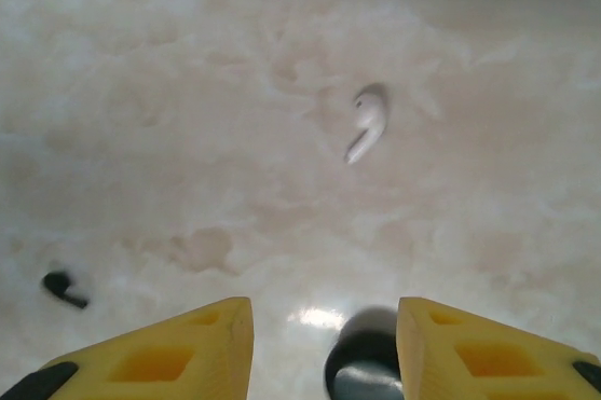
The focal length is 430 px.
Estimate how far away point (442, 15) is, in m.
0.18
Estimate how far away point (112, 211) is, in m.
0.25
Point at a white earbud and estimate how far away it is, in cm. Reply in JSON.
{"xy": [368, 124], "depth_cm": 19.7}
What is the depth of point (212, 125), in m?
0.22
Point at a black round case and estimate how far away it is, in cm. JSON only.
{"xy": [365, 374], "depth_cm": 19.8}
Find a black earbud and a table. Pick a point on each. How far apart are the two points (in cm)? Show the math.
Black earbud: pixel (65, 289), depth ≈ 26.8 cm
Table: pixel (139, 56), depth ≈ 23.0 cm
Gap in the image plane ≈ 15.3 cm
Depth gap = 26.8 - 23.0 = 3.8 cm
Straight-line distance = √(gap in the image plane² + depth gap²) = √(15.3² + 3.8²) = 15.8 cm
